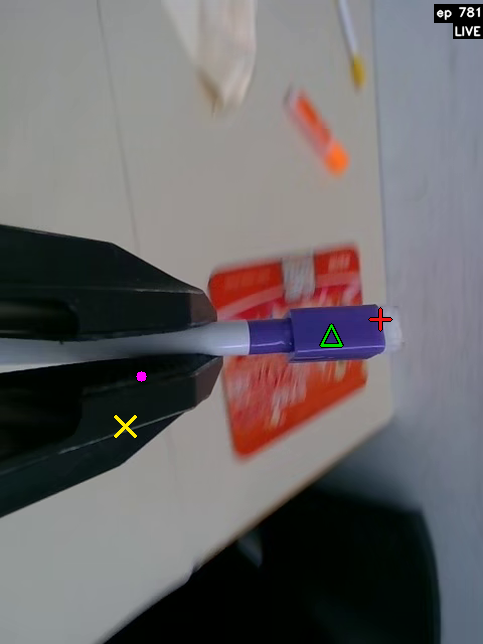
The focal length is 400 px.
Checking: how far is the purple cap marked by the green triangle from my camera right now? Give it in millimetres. 104
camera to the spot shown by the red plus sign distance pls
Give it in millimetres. 108
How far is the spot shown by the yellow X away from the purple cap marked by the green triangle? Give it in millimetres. 60
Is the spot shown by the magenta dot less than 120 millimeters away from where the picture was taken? Yes
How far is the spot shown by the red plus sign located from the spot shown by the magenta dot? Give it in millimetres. 69
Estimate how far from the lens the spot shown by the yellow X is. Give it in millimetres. 63
